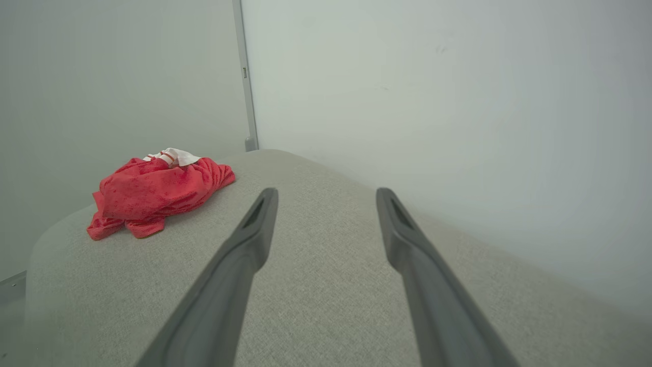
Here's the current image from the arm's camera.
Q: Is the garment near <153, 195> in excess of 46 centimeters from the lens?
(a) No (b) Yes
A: (a) No
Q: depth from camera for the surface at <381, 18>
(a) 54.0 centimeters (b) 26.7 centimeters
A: (a) 54.0 centimeters
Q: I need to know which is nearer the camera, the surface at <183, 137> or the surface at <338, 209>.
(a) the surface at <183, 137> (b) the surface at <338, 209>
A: (b) the surface at <338, 209>
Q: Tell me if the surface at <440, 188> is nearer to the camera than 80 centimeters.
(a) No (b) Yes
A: (b) Yes
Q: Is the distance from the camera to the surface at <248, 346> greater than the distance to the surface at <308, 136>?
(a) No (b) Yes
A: (a) No
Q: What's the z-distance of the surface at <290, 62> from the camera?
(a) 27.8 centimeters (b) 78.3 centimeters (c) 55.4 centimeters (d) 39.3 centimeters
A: (b) 78.3 centimeters
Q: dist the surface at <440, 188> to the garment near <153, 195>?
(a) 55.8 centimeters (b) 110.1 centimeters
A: (a) 55.8 centimeters
